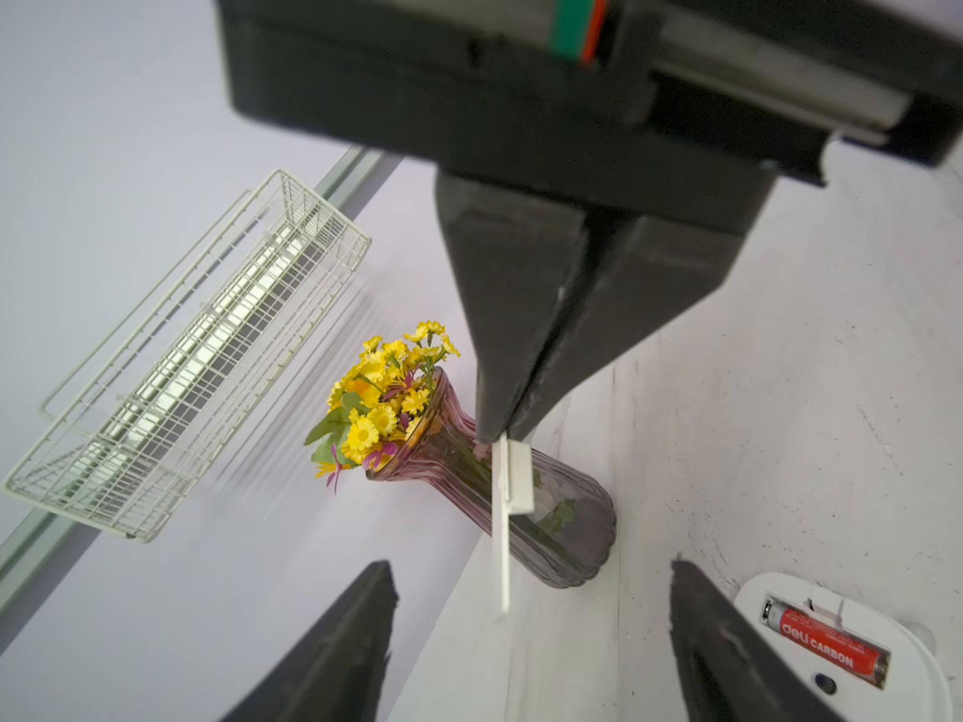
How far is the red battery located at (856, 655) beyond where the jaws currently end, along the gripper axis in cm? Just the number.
4.7
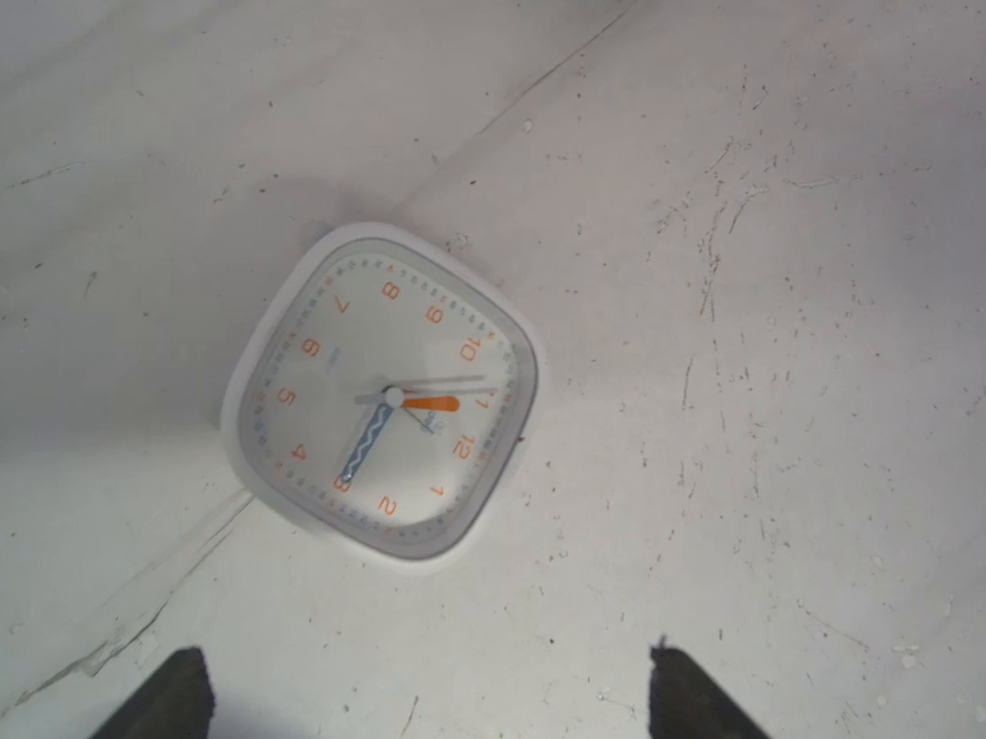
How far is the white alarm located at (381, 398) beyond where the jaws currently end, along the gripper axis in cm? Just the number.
9.6
